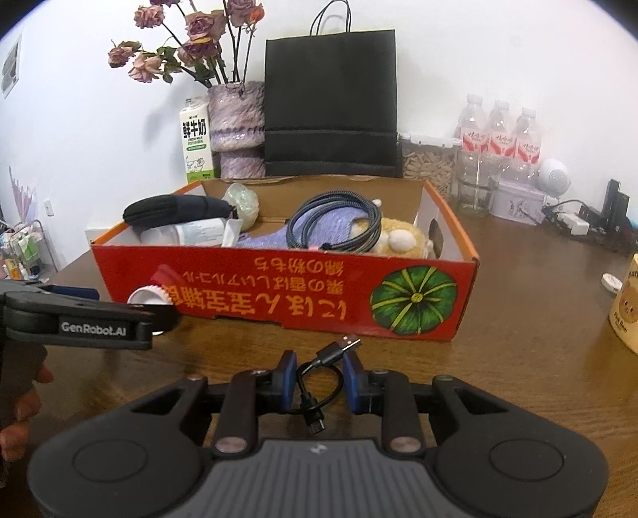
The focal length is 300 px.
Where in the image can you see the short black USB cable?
(319, 383)

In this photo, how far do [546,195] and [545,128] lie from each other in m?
0.156

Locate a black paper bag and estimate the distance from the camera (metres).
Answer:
[331,104], 0.456 metres

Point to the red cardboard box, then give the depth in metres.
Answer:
[279, 295], 0.206 metres

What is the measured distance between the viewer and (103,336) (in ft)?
0.408

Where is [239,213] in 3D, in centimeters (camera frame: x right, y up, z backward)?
(-10.2, 9.4, -36.1)

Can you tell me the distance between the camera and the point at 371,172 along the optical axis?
0.501m

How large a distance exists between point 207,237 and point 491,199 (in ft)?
1.509

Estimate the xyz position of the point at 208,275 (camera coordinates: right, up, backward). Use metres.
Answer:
(-0.081, 0.009, -0.206)

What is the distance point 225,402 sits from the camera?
7.5 cm

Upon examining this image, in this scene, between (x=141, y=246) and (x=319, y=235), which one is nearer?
(x=141, y=246)

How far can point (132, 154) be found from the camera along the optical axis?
0.739 meters

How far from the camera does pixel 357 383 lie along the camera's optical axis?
0.099 metres

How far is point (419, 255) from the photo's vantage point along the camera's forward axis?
25.6 centimetres

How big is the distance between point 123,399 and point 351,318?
17.5cm

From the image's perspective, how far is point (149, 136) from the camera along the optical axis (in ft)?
2.267

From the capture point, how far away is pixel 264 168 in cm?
59.9

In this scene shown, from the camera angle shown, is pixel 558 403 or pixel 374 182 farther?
pixel 374 182

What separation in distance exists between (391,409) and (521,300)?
0.831ft

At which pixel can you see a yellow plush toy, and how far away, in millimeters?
[403,239], 249 millimeters
